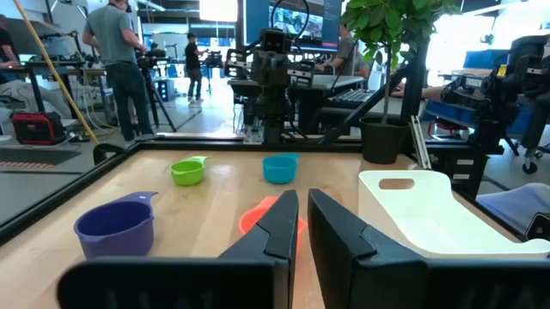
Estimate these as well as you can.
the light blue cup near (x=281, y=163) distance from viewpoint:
23in
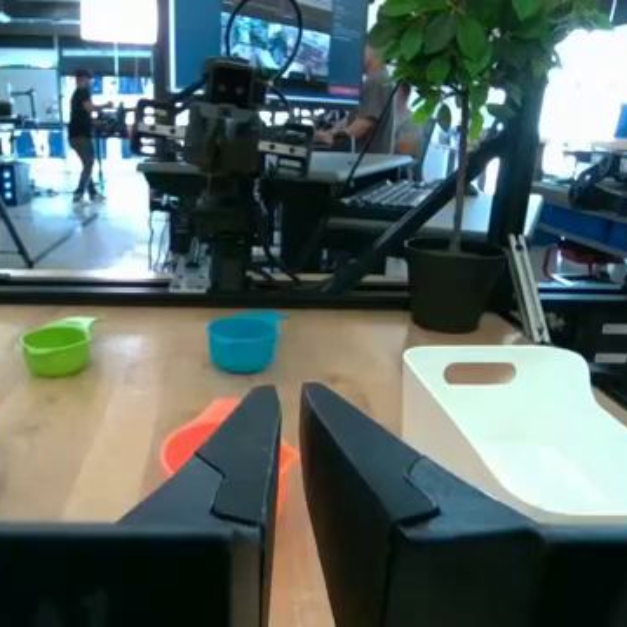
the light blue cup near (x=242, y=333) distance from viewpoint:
24in
